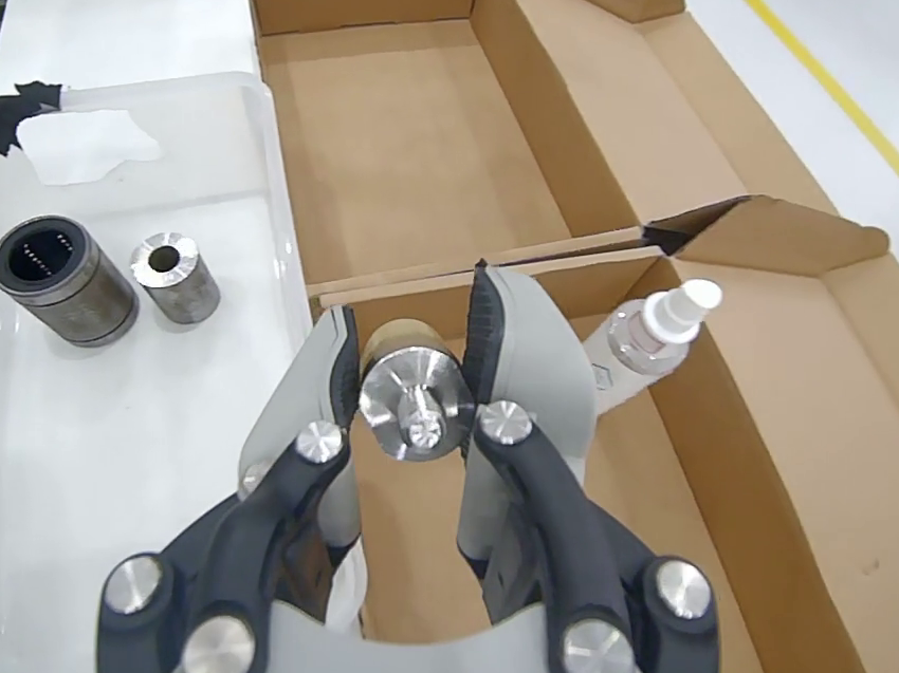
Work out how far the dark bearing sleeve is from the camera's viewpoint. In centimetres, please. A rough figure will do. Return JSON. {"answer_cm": 26}
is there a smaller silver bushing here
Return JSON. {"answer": true}
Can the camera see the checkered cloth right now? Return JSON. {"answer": false}
